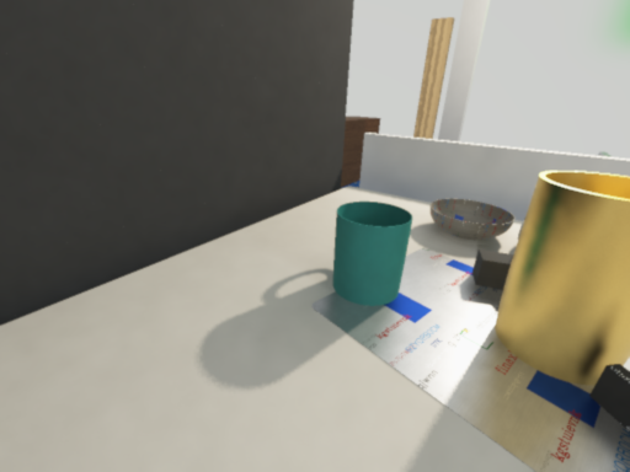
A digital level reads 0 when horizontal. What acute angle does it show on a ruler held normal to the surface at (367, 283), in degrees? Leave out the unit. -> 1
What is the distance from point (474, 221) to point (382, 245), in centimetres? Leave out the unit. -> 39
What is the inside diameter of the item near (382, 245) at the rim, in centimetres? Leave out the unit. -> 9
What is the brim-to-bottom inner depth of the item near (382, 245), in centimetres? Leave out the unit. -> 10
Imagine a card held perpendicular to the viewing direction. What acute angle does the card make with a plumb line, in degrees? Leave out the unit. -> 24
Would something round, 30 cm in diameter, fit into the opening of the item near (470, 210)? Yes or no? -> No
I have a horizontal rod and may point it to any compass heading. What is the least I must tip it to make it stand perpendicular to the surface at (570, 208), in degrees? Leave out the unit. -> 0
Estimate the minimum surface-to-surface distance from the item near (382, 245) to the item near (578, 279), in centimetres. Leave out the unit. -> 11
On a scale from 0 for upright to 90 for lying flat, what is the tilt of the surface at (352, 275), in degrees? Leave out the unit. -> 1
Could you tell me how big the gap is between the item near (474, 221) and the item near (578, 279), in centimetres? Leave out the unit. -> 18
